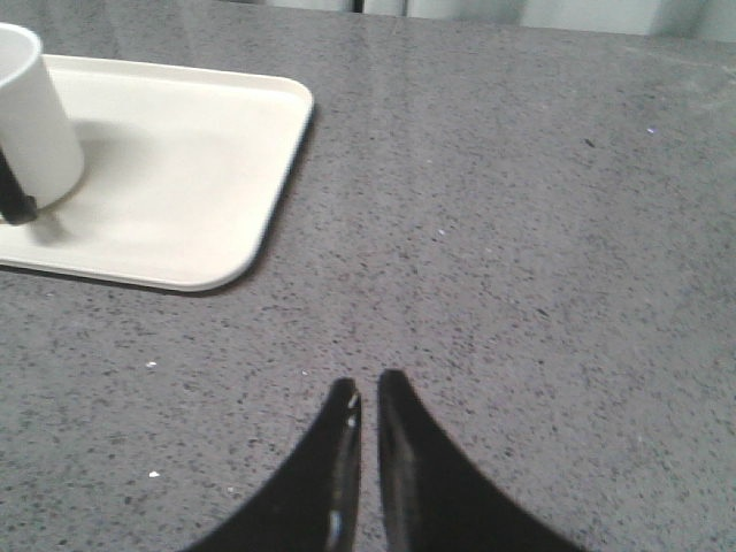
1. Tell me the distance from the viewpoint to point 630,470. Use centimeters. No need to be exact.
25
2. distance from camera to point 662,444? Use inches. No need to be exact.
10
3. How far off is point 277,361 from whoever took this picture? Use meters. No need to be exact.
0.29
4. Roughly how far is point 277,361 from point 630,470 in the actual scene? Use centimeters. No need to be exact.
17
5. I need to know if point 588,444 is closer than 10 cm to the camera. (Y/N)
N
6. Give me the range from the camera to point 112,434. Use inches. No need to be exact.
10
